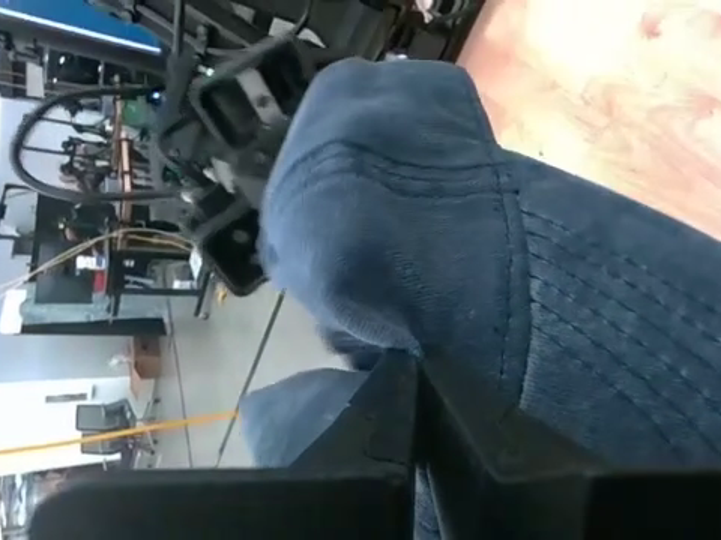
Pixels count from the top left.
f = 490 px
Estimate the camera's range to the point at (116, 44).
33.8 in
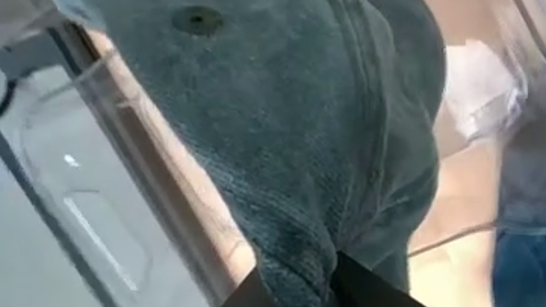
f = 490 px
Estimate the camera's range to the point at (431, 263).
13.0 in
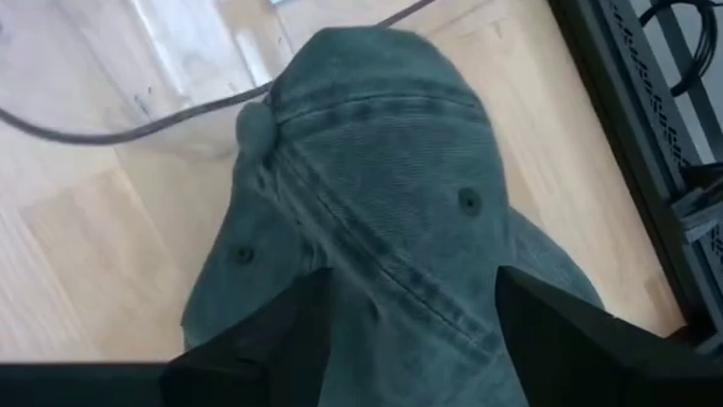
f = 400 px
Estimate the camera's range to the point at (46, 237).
7.3 in
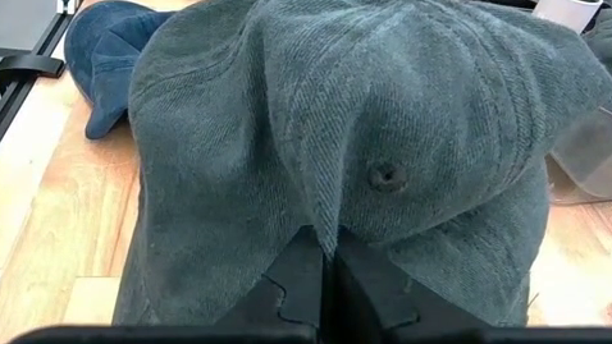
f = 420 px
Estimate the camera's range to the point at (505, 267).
4.4 in
